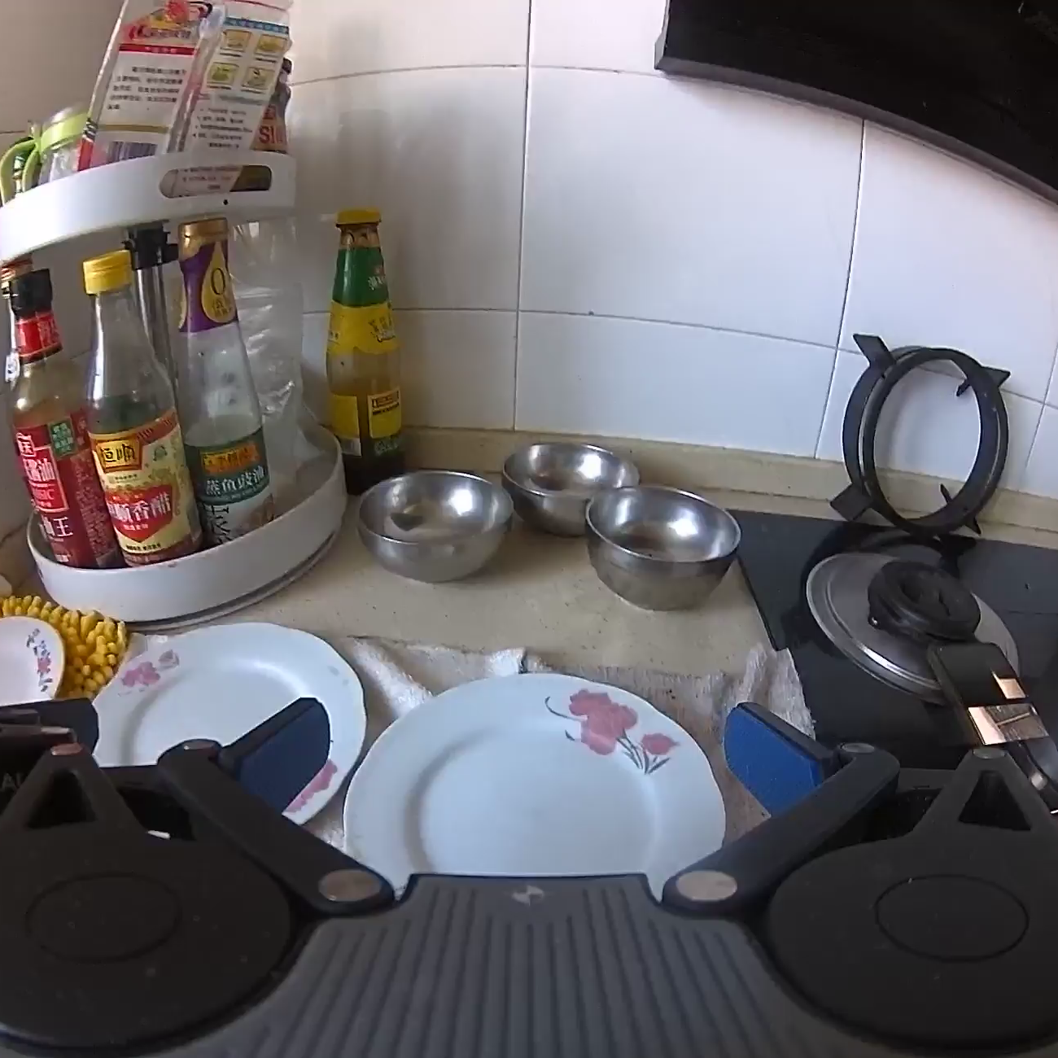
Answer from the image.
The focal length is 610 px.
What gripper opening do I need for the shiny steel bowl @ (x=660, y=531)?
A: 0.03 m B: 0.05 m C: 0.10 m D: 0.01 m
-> C
